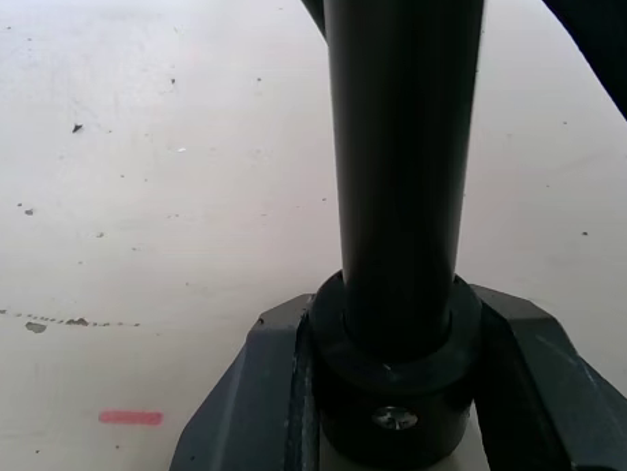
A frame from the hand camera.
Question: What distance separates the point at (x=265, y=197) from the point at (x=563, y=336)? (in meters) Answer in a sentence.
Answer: The vector from the point at (x=265, y=197) to the point at (x=563, y=336) has a length of 0.089 meters.

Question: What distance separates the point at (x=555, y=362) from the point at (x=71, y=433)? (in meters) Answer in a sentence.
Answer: The vector from the point at (x=555, y=362) to the point at (x=71, y=433) has a length of 0.083 meters.

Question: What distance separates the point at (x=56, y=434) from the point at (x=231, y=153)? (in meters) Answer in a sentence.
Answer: The vector from the point at (x=56, y=434) to the point at (x=231, y=153) has a length of 0.087 meters.

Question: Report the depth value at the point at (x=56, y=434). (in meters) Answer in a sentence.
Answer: From the lens, the point at (x=56, y=434) is about 0.097 meters away.

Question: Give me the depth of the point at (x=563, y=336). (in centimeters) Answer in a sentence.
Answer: From the lens, the point at (x=563, y=336) is about 6.9 centimeters away.

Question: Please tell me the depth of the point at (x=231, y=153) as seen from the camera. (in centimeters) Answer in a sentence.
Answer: The point at (x=231, y=153) appears at a camera distance of 15.6 centimeters.

